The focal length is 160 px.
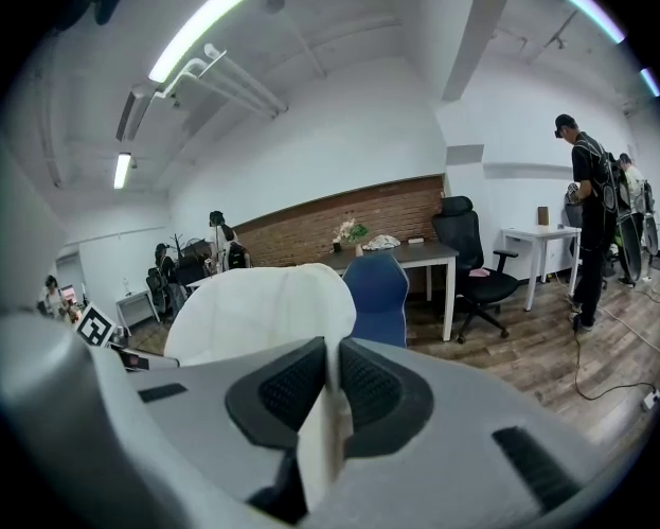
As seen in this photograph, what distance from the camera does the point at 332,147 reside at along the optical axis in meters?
1.548

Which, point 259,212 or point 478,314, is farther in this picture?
point 259,212

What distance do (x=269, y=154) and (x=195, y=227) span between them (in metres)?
2.383

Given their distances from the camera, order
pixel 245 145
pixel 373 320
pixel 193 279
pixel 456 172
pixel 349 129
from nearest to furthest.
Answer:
pixel 373 320 < pixel 456 172 < pixel 349 129 < pixel 245 145 < pixel 193 279

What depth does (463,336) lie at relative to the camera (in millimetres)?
992

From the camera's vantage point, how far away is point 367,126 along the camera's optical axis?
1.355m

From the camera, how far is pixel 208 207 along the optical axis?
247.3 cm

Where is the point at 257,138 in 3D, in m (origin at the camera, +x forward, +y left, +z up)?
(1.798, 1.048, 1.793)

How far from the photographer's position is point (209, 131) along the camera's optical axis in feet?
6.716

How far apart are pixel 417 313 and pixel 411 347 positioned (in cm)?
52.5

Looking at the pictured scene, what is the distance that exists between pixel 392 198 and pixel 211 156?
3.167 metres

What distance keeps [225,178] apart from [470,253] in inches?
136.29

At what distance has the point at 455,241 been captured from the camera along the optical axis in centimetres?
120.9

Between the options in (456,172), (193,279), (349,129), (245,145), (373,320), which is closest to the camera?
(373,320)

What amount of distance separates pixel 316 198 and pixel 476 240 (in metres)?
1.752

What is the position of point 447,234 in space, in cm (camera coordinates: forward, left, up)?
(122.0, -105.9, 26.0)

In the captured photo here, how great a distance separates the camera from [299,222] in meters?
2.084

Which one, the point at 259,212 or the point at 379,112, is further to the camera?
the point at 259,212

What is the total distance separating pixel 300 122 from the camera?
1.561 meters

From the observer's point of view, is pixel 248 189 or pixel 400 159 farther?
pixel 248 189

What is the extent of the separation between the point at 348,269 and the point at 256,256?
6.307ft

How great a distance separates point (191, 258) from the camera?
89.08 inches

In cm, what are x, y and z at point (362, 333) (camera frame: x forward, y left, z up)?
(89.6, -19.3, -41.1)
